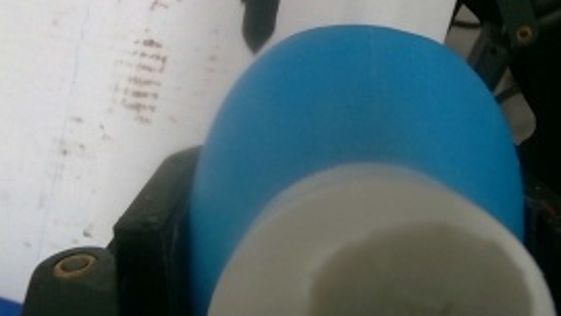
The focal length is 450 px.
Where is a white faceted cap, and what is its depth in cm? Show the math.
Position in the image: (381, 298)
Edges: (221, 280), (543, 280)
Apparent span = 543 - 221 = 322 px
Actual span ≈ 4.1 cm
Depth = focal length · actual span / apparent span = 450 · 4.1 / 322 = 5.7 cm
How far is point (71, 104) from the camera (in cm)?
39.9
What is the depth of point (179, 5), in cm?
38.7
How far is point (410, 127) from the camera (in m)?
0.07
